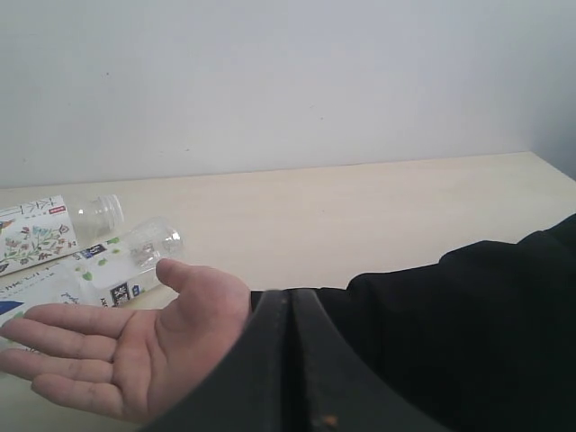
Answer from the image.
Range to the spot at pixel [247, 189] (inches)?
That's 22.8 in.

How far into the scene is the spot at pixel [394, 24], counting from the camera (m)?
Approximately 0.540 m.

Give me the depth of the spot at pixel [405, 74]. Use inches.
Close to 22.8 in.

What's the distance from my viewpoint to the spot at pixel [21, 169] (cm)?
Around 58.2 cm.

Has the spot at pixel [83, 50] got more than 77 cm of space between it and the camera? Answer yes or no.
no

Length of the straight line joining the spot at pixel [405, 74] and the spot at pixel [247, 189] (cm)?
They're about 25.5 cm apart.

